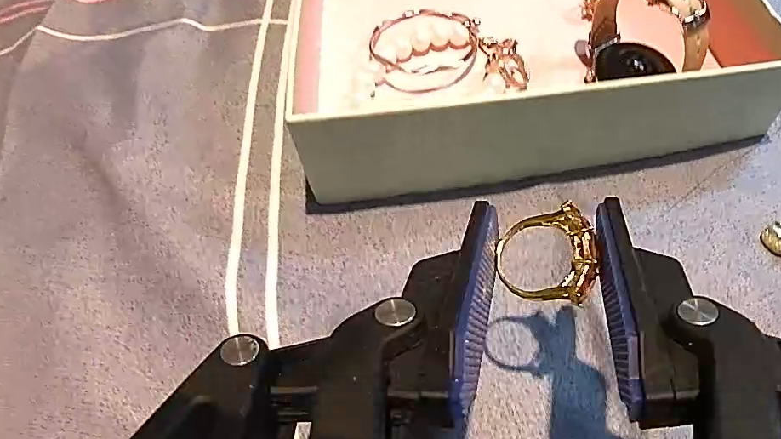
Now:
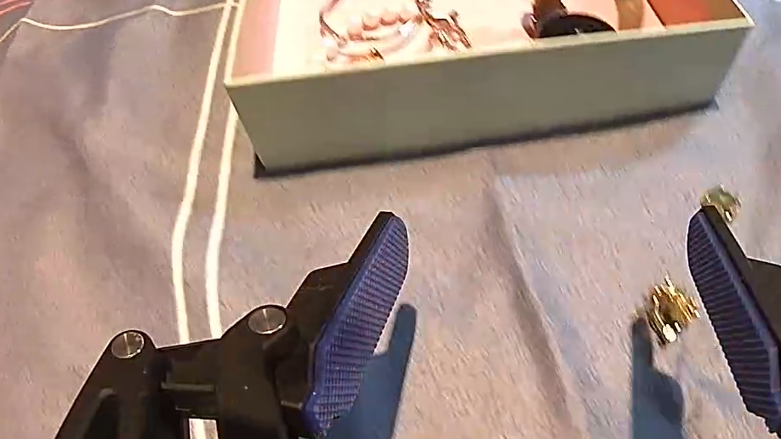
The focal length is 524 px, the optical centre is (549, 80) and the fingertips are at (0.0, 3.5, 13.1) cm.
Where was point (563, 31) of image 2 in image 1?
[622, 63]
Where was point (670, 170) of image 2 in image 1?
[731, 205]
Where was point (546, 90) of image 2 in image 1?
[609, 127]
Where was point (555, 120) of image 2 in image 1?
[614, 155]
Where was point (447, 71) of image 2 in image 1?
[512, 108]
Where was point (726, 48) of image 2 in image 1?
out of view
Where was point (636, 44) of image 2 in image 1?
[706, 84]
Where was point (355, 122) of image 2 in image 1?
[414, 158]
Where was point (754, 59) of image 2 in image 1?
out of view
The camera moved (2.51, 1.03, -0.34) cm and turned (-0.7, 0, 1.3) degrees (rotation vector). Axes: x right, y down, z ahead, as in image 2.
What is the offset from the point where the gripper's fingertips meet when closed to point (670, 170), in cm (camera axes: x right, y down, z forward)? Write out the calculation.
Match in image 1: (731, 205)
Lens distortion: too large to triangulate
Estimated depth: about 20.2 cm
Right of the camera: about 4.8 cm
Down from the camera: about 3.6 cm
From the fingertips = (right, down, depth) - fingertips = (4.8, 3.6, 20.2) - (0.0, 3.5, 13.1) = (4.8, 0.1, 7.1) cm
Would closing now pinch that exact spot? no
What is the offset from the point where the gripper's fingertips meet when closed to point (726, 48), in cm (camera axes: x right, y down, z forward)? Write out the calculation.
Match in image 1: out of view, so can't triangulate
Estimated depth: about 20.7 cm
Right of the camera: about 7.3 cm
Down from the camera: about -1.4 cm
From the fingertips = (right, down, depth) - fingertips = (7.3, -1.4, 20.7) - (0.0, 3.5, 13.1) = (7.3, -4.9, 7.6) cm
Would closing now pinch that exact spot? no
